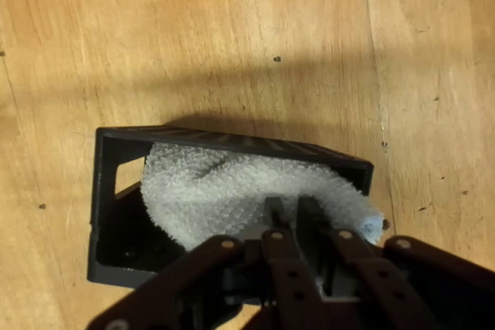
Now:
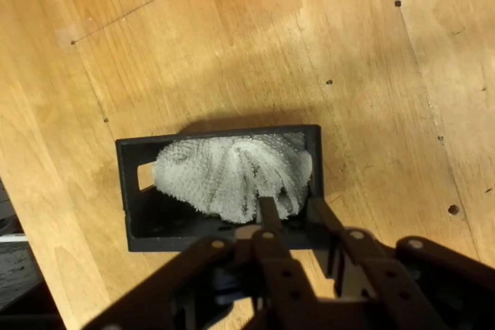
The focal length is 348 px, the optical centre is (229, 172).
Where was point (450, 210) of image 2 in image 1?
[381, 225]
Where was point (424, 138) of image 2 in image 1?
[367, 142]
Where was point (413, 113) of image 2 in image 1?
[361, 112]
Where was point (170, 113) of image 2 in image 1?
[86, 60]
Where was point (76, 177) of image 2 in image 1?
out of view
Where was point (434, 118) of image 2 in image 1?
[381, 121]
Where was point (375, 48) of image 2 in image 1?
[333, 30]
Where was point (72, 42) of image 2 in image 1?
out of view
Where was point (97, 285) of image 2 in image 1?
out of view
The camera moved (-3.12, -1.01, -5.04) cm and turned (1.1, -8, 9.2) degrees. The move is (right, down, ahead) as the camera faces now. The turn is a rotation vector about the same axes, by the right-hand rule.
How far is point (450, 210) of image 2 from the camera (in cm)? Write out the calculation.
In image 1: (381, 225)
Lens distortion: small
Without the rotation = (381, 225) rotated by (-1.1, 8, -9.2) degrees = (451, 205)
Shift in y = 205 − 210 = -5 px, too small to triangulate
Depth ≈ 33.1 cm
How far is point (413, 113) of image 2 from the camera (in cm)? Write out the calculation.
In image 1: (361, 112)
Lens distortion: small
Without the rotation = (361, 112) rotated by (-1.1, 8, -9.2) degrees = (407, 90)
Shift in y = 90 − 113 = -23 px
Pixels from centre = 90 − 172 = -82 px
Depth = (focal length × move down − pixels from centre × move ahead) / shift = (348 × (-1.01) − (-82) × (-5.04)) / (-23) = (-351.48 − 413.28) / (-23) = -764.76 / (-23) = 33.3 cm
